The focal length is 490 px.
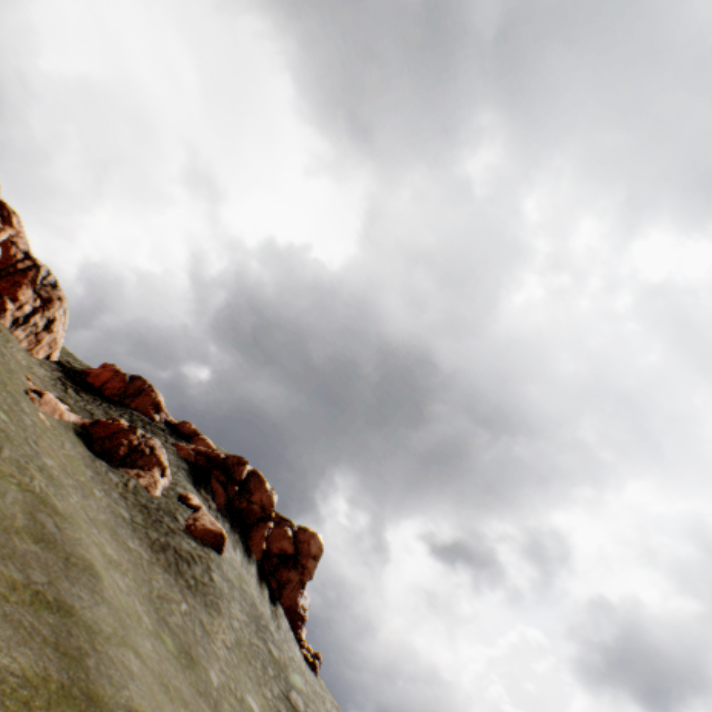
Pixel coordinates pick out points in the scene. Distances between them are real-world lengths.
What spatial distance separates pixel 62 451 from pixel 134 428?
27.9 ft

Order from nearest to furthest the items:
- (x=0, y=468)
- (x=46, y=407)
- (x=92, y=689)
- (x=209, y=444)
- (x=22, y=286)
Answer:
1. (x=92, y=689)
2. (x=0, y=468)
3. (x=46, y=407)
4. (x=22, y=286)
5. (x=209, y=444)

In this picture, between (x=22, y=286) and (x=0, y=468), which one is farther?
(x=22, y=286)

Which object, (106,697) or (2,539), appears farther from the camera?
(2,539)

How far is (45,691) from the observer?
390 inches

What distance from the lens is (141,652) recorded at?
50.7ft

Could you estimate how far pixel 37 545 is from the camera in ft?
49.0

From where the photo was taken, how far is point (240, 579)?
106 feet

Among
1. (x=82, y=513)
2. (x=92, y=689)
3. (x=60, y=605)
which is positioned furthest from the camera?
(x=82, y=513)

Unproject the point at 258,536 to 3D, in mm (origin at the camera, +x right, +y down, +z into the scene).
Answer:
(-7914, 15026, 42389)

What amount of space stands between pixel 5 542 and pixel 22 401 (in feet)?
50.7

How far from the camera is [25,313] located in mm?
38511

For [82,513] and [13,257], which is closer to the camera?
[82,513]

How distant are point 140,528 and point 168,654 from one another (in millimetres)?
10074

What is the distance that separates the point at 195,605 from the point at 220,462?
18.3m

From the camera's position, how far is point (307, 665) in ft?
147

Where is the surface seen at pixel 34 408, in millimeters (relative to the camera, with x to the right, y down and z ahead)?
(-17047, 2802, 28270)

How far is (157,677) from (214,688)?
18.7 feet

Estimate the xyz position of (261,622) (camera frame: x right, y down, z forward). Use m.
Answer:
(-5.58, 16.19, 31.01)

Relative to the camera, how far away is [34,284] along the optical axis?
39.1 metres

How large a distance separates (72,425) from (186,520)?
914 centimetres

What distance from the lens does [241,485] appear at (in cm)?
4399

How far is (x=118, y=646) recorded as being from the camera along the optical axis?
44.6 feet
